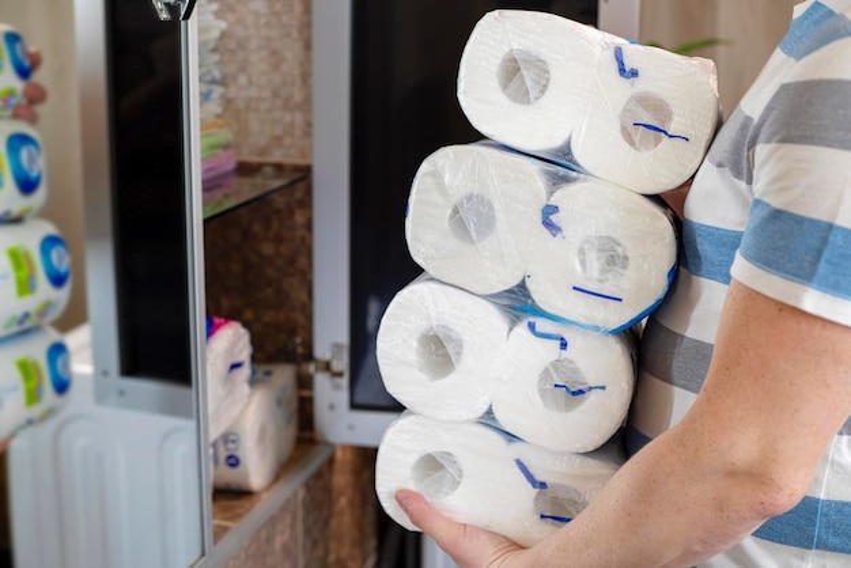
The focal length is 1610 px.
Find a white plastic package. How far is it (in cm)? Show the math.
Position in the image: (541, 235)
Edges: (411, 194), (672, 276)
Size in the image = sqrt((672 - 411)^2 + (276 - 194)^2) = 274 px
Actual size: about 23.8 cm
Depth = focal length * actual size / size in the image = 1610 * 23.8 / 274 = 139.8 cm
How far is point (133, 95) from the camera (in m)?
1.457
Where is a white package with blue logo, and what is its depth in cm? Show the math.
Position in the image: (260, 432)
Edges: (234, 489), (290, 364)
Size in the image = sqrt((290 - 234)^2 + (489 - 364)^2) = 137 px
Actual size: about 15.7 cm
Depth = focal length * actual size / size in the image = 1610 * 15.7 / 137 = 184.5 cm
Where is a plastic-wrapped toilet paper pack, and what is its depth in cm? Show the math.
Position in the image: (589, 99)
Edges: (461, 59), (711, 137)
Size in the image = sqrt((711 - 461)^2 + (137 - 59)^2) = 262 px
Actual size: about 22.6 cm
Depth = focal length * actual size / size in the image = 1610 * 22.6 / 262 = 138.9 cm
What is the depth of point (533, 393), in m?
1.434
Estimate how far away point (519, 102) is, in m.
1.408
